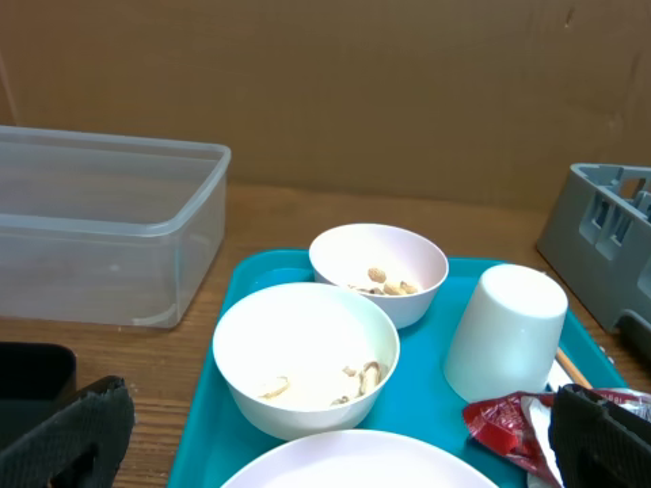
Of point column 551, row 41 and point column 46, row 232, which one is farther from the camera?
point column 551, row 41

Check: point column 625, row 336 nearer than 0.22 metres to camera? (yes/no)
No.

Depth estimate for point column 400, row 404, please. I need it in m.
0.300

